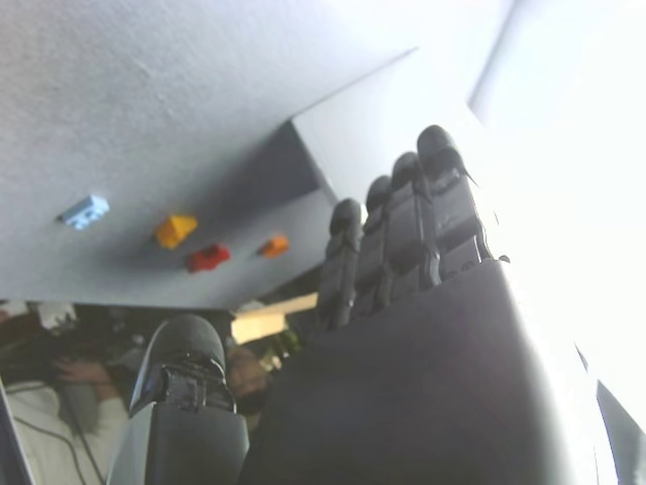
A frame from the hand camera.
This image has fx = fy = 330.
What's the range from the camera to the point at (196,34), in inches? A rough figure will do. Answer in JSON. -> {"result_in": 8}
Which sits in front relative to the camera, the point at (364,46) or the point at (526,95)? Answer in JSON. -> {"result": "point at (364,46)"}
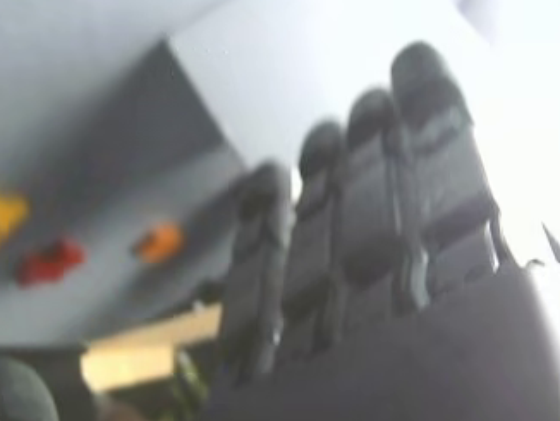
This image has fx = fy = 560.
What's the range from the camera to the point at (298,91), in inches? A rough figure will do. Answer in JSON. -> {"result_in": 13}
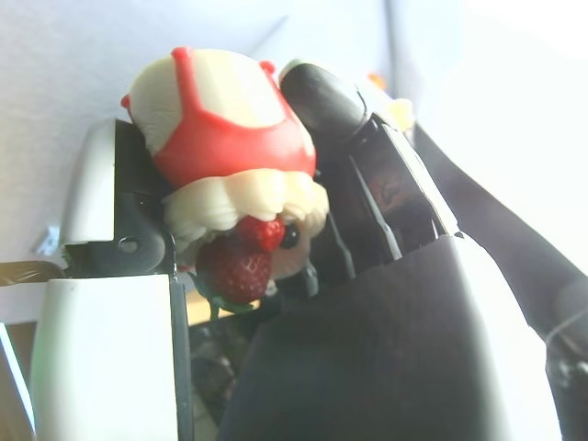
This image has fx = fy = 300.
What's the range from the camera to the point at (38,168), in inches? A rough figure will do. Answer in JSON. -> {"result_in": 10}
